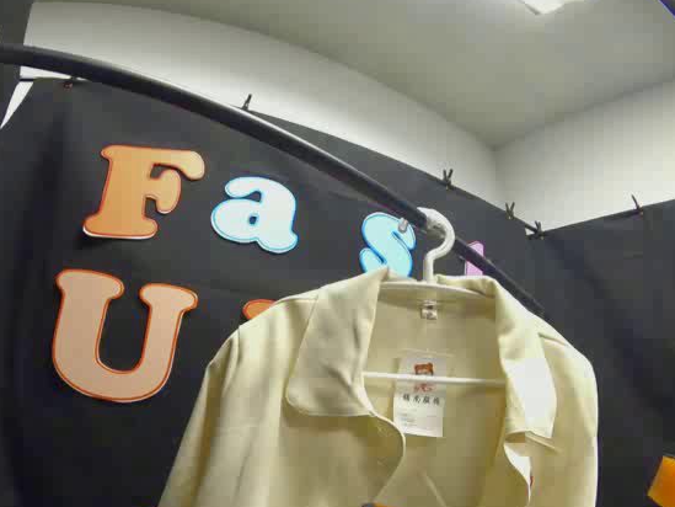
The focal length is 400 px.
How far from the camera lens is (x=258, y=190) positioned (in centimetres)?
101.5

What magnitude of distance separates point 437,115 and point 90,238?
2273 millimetres

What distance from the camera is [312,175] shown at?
1.109 m

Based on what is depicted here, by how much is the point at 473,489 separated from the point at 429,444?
0.223 feet

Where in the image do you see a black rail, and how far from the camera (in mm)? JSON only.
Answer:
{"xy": [224, 116], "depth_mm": 275}

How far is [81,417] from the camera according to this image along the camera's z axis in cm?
61.1

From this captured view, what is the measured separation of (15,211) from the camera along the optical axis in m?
0.726

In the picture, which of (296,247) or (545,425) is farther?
(296,247)

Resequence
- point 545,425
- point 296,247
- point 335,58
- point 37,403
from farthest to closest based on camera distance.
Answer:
point 335,58
point 296,247
point 37,403
point 545,425

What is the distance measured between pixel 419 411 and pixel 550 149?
8.572ft

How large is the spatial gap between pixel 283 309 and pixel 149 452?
569 mm

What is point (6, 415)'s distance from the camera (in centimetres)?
55.7

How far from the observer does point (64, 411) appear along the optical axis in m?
0.604

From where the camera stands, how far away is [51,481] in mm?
533

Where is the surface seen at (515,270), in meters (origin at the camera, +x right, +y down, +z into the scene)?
(0.615, 0.035, 1.263)

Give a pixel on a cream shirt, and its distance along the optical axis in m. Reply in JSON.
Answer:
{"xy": [343, 475], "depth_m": 0.294}

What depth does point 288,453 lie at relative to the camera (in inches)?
11.38

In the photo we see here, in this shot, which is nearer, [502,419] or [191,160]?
[502,419]

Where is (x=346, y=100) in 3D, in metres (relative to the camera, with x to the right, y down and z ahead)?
(0.077, -0.921, 1.940)
